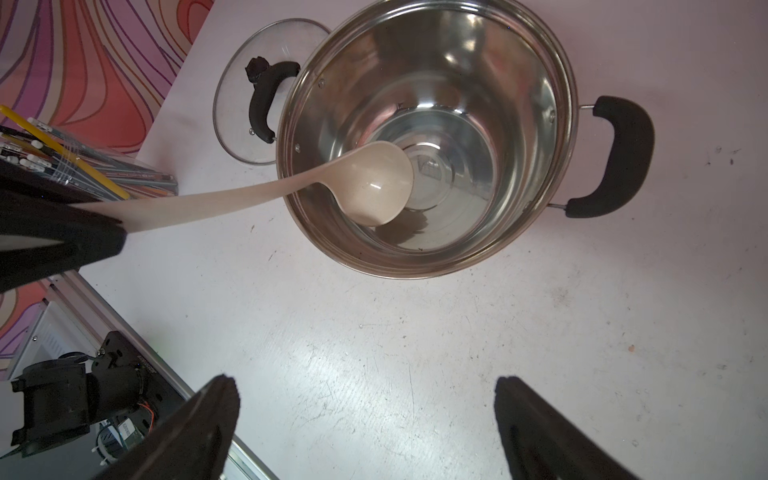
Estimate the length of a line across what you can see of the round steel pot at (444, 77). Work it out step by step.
Real span ≈ 26.4 cm
Edge pixels: (277, 139), (574, 139)
Span in pixels = 574 − 277 = 297 px
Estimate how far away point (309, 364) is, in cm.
35.2
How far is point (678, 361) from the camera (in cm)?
24.9
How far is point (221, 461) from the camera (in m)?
0.085
